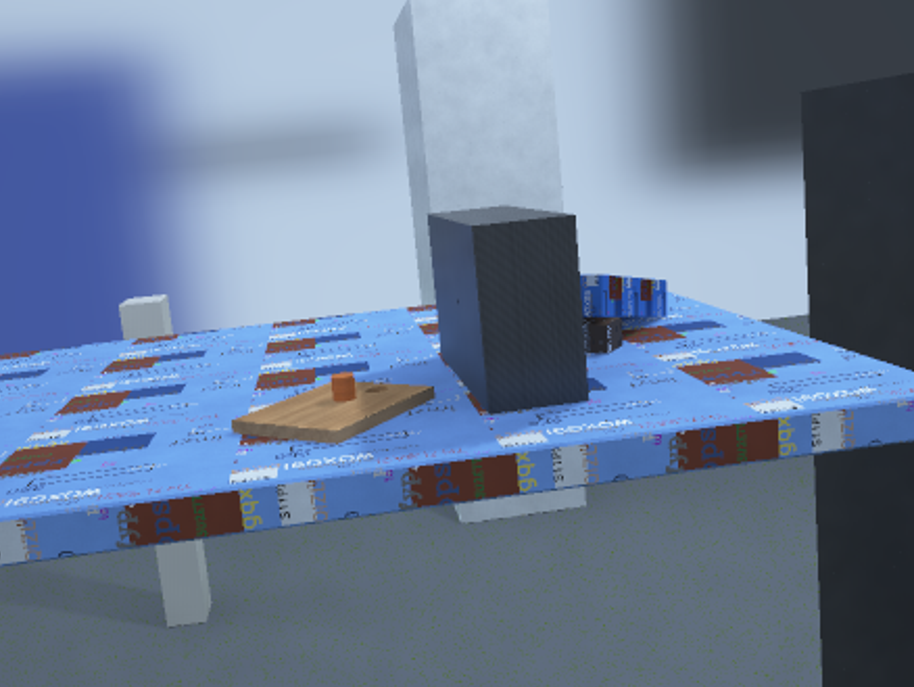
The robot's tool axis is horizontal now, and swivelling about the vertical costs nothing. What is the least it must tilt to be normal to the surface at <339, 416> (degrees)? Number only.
89

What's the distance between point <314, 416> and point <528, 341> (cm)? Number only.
16.2

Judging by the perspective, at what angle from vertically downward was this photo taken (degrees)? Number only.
79

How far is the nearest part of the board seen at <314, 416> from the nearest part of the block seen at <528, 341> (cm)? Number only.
2.9

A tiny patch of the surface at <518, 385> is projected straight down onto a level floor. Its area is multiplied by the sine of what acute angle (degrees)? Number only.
0

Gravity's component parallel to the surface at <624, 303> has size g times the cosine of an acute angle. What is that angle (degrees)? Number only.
0

